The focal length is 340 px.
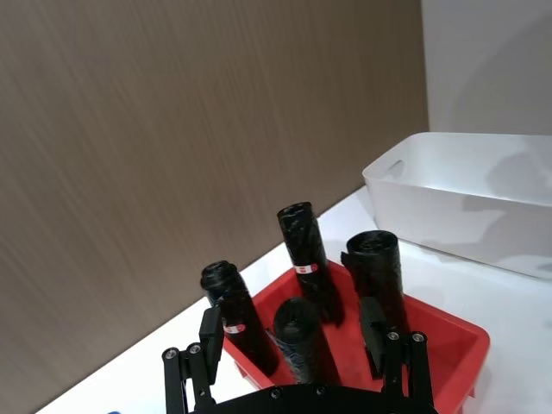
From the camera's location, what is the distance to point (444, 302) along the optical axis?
43.7 cm

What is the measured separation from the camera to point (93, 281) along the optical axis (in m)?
0.47

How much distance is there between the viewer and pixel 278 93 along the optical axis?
58.4cm

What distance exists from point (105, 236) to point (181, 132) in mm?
182

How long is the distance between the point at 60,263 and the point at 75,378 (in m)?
0.18

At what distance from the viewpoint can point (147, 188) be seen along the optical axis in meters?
0.49

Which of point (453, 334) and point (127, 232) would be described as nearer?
point (453, 334)

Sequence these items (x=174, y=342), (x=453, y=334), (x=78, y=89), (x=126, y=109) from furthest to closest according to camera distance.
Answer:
(x=174, y=342) → (x=126, y=109) → (x=78, y=89) → (x=453, y=334)

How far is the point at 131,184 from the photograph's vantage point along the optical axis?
1.557 feet

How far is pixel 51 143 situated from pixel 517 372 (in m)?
0.57

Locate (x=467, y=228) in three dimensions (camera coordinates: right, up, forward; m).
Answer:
(0.255, -0.035, 0.455)

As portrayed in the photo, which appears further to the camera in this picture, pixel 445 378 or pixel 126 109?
pixel 126 109

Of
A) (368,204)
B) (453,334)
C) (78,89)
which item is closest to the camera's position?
(453,334)

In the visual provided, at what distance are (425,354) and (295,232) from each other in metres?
0.26

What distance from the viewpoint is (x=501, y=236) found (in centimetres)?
42.4

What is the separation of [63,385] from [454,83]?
94.3 cm

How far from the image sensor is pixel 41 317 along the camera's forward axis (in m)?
0.44

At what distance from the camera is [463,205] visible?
0.44 meters

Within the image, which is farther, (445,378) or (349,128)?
(349,128)

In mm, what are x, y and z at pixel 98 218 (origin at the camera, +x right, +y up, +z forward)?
(-243, -23, 459)

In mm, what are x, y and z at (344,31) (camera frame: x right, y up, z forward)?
(127, 322, 639)

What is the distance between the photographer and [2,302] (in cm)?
41.3

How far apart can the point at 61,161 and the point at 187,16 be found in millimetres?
256
